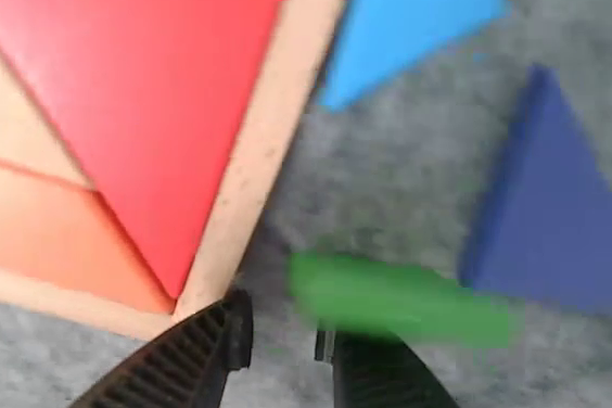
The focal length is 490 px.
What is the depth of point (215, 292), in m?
0.12
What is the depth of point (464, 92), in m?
0.10
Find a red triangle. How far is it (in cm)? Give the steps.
Pixel: (138, 59)
Edge pixels: (5, 55), (235, 133)
Size in the image = √((235 − 5)² + (133 − 55)²) = 243 px
Actual size ≈ 4.8 cm
Distance from the camera = focal length × actual size ÷ size in the image = 490 × 4.8 ÷ 243 = 9.7 cm
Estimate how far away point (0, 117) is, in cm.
10.4
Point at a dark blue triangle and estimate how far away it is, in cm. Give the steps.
Pixel: (540, 243)
Edge pixels: (534, 299), (571, 111)
Size in the image = √((571 − 534)² + (299 − 111)²) = 192 px
Actual size ≈ 4.5 cm
Distance from the camera = focal length × actual size ÷ size in the image = 490 × 4.5 ÷ 192 = 11.5 cm
